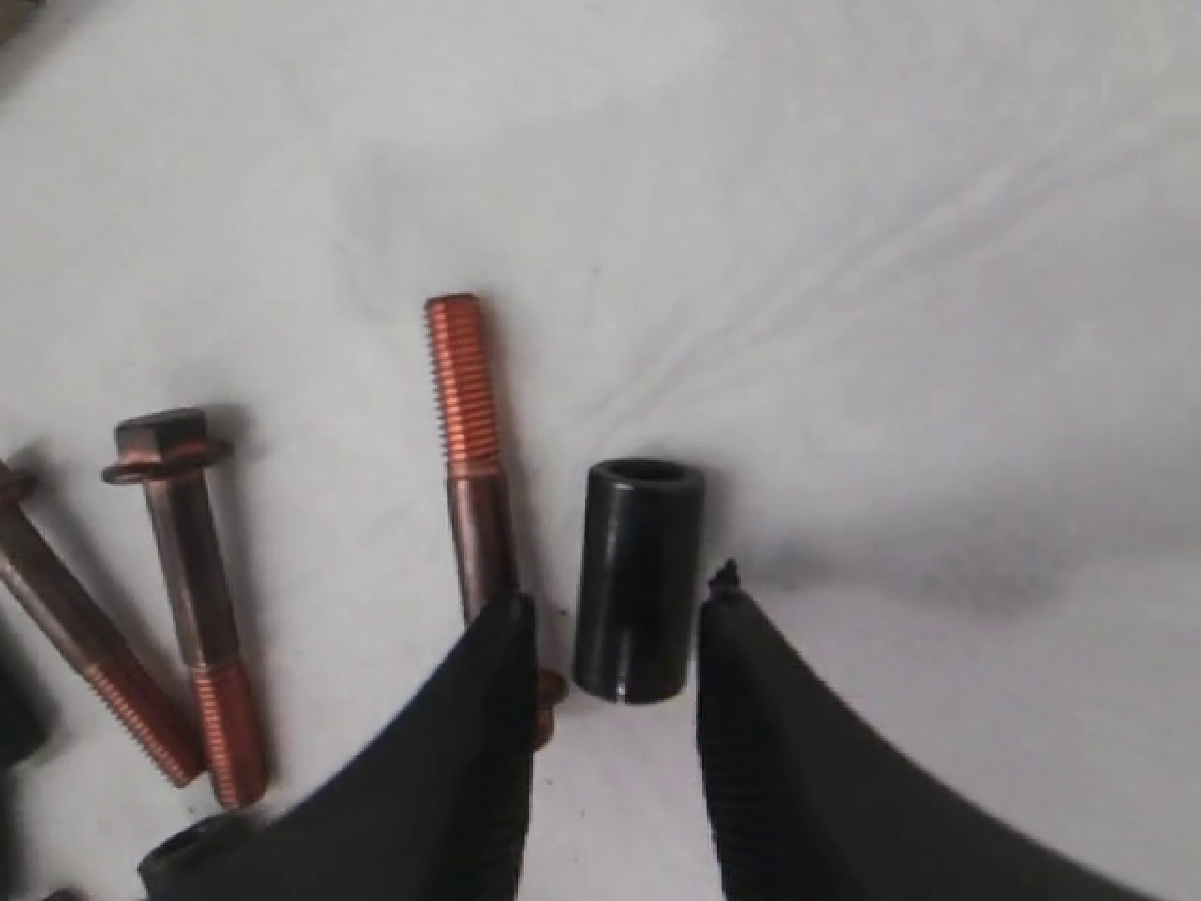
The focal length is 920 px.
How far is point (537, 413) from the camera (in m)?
0.157
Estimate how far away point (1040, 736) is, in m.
0.138
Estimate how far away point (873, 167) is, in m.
0.139
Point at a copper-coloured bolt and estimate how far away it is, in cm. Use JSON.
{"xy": [470, 451], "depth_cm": 14.9}
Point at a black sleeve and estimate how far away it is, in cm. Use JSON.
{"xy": [638, 562], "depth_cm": 13.7}
